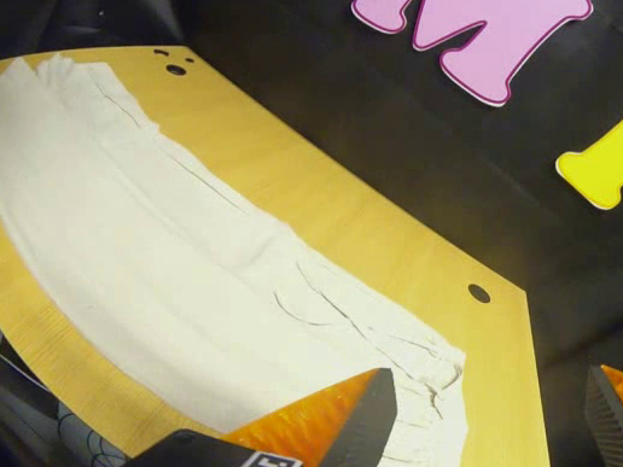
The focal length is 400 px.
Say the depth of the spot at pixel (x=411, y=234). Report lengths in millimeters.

Looks like 831 millimeters.

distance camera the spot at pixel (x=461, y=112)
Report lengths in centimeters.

The depth is 69.6 centimeters.

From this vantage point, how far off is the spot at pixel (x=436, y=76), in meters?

It's 0.680 meters away.

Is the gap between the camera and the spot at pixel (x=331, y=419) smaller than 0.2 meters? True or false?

true

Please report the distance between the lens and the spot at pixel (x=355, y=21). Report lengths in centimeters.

It's roughly 69.3 centimeters from the lens.

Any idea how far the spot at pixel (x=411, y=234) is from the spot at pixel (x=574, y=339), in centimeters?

About 50.9 centimeters.

